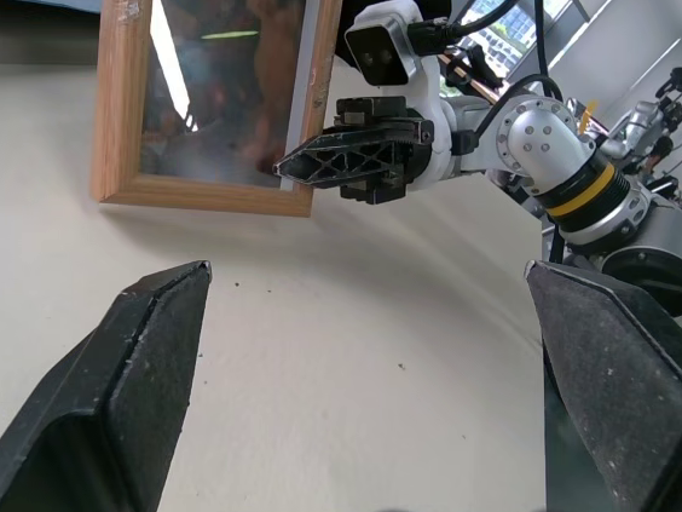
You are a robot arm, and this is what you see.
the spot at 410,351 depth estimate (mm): 293
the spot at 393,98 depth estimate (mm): 306
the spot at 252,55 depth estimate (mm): 290
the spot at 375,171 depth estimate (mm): 306
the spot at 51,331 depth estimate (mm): 175
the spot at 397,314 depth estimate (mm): 314
